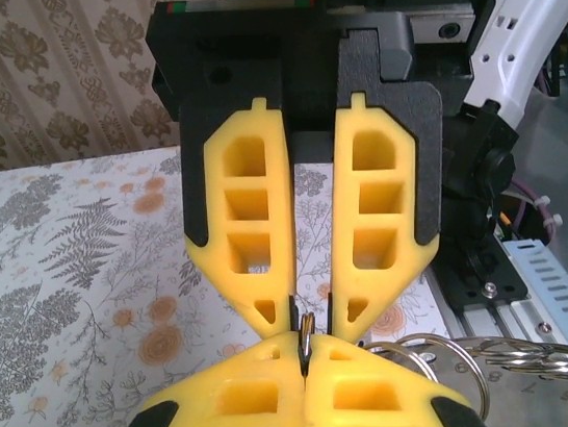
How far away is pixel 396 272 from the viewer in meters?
0.10

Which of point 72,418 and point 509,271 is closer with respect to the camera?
point 72,418

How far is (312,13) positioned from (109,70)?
589 mm

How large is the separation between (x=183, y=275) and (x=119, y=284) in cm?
6.9

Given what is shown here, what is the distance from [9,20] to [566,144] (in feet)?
2.51

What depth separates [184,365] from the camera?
356 millimetres

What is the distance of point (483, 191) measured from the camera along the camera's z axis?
0.33 meters

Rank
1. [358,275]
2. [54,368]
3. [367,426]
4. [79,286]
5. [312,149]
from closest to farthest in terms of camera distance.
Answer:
[367,426]
[358,275]
[312,149]
[54,368]
[79,286]

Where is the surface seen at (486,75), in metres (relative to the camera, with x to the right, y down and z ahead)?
(0.158, -0.108, 0.308)

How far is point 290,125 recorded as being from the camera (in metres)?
0.14

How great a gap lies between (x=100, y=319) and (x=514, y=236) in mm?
432

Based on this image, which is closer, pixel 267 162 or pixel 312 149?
pixel 267 162

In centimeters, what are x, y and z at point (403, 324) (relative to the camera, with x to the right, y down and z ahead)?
(10.6, 9.8, 35.7)

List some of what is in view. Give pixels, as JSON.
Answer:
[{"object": "keyring", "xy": [543, 353]}]

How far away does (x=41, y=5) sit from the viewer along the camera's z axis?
543 millimetres

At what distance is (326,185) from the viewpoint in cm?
51.4

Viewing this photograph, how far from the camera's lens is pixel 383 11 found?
11.3cm

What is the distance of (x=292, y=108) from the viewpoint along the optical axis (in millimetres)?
133
